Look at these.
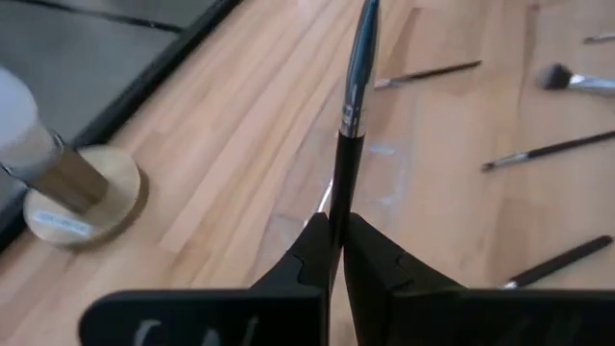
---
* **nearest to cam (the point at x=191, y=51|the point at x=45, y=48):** the point at x=191, y=51
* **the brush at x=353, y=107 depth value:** 9 cm
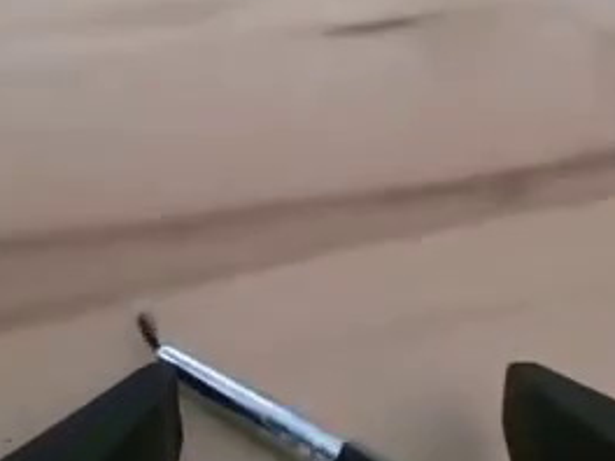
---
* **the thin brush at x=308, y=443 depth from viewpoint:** 11 cm
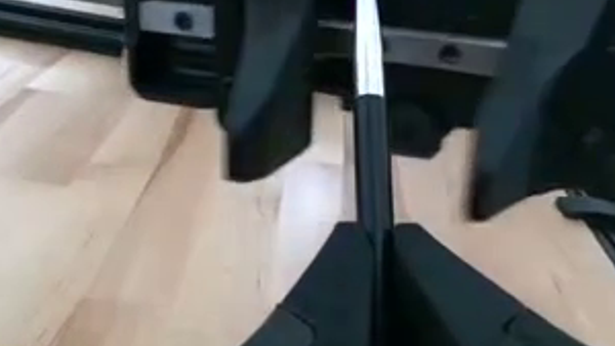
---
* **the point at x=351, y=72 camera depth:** 19 cm
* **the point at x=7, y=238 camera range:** 38 cm
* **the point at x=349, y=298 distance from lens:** 8 cm
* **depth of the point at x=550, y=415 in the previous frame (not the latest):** 9 cm
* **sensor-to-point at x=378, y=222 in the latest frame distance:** 11 cm
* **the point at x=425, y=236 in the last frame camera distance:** 10 cm
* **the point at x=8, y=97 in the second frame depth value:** 12 cm
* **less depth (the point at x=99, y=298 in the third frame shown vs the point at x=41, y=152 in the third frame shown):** the point at x=99, y=298 in the third frame shown
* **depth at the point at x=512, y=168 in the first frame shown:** 26 cm
